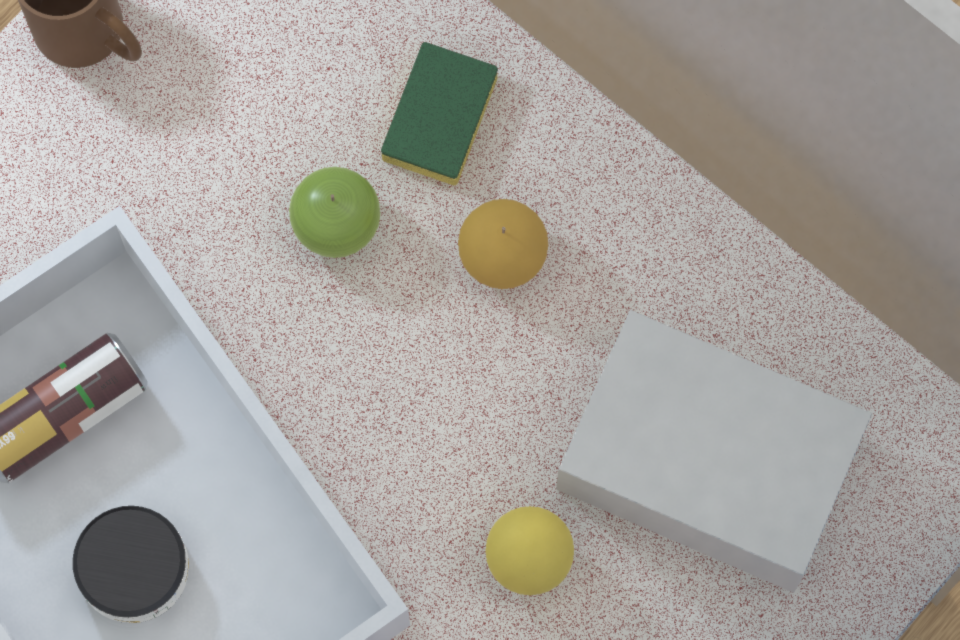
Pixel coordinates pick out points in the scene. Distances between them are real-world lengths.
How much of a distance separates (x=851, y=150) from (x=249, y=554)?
21.52 inches

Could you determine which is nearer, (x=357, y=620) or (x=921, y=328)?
(x=357, y=620)

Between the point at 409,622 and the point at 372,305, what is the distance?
254mm

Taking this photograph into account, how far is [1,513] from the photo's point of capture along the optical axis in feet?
7.573

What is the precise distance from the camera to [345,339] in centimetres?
234.7

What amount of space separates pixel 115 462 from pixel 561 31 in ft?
1.732

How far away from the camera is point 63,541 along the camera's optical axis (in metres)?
2.303

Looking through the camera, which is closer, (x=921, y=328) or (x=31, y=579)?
(x=31, y=579)

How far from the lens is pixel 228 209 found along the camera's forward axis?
237.4 cm

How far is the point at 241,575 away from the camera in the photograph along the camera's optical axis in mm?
2296

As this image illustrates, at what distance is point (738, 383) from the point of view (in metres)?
2.262

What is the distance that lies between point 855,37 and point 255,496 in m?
0.595

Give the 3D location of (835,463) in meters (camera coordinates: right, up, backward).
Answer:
(0.264, -0.107, -2.246)

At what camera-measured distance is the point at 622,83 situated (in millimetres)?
2504

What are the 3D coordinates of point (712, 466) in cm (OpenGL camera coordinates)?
(17.3, -10.9, -224.6)

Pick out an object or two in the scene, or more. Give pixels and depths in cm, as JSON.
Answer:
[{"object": "mug", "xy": [79, 31], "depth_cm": 233.1}, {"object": "sponge", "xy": [439, 113], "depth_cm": 237.0}]

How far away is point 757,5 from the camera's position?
2.141m
